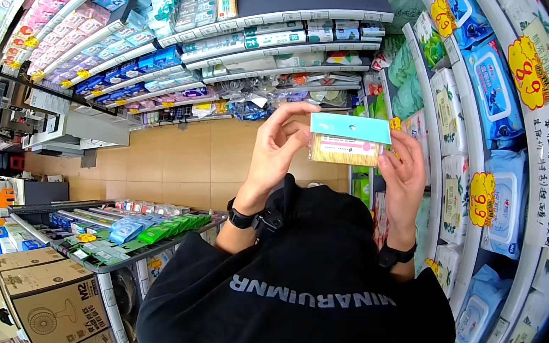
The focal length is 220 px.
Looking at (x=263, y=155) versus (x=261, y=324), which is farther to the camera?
(x=263, y=155)

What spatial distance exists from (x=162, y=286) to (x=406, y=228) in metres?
0.382

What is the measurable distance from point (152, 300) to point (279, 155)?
0.265m

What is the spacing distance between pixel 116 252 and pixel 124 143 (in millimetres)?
1746

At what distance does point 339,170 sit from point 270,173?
1393 mm

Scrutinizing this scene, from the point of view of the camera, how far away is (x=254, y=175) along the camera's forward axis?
317 mm

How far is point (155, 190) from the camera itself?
1.788 meters

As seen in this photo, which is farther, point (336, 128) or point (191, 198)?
point (191, 198)

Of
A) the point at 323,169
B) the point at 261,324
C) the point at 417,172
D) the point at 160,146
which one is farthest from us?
the point at 160,146

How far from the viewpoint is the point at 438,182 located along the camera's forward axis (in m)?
0.454

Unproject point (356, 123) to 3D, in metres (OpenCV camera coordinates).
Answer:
(0.117, -0.066, 0.288)

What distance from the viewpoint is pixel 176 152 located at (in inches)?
68.62

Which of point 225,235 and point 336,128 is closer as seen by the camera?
point 336,128

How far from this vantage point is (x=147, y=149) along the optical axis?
1.832 metres

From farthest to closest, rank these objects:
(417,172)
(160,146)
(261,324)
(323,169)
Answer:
(160,146)
(323,169)
(417,172)
(261,324)

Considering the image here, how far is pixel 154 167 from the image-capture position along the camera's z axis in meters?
1.795

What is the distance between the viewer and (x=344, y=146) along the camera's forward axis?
30.4 centimetres

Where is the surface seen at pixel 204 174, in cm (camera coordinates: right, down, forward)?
(-55.8, 2.8, 169.5)

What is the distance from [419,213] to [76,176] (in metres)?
3.275

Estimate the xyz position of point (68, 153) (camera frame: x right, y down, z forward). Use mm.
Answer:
(-2431, -179, 1720)

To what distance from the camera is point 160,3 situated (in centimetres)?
55.7

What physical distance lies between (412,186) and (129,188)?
2294 mm

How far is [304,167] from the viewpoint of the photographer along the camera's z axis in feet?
5.584
